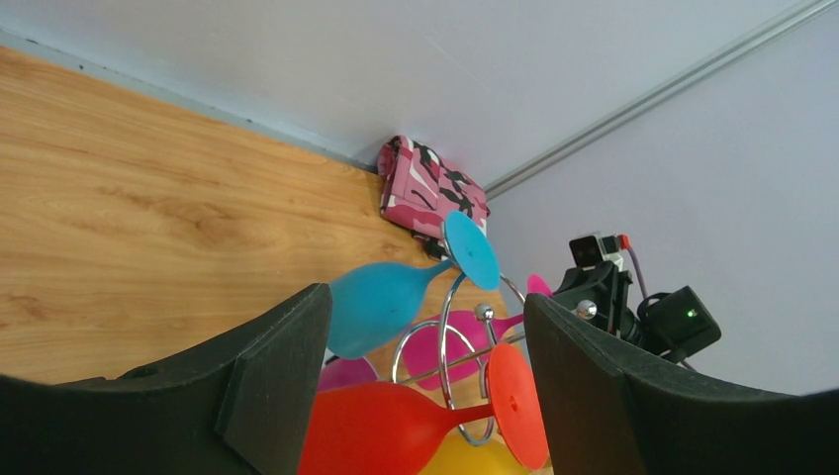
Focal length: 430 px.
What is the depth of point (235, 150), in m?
0.528
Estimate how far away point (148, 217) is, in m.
0.402
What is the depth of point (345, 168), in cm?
70.3
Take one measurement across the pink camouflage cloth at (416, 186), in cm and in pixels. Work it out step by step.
Actual size ≈ 23.6 cm
Edge pixels: (378, 170), (486, 218)
Size in the image = √((486 - 378)² + (218 - 170)²) = 118 px
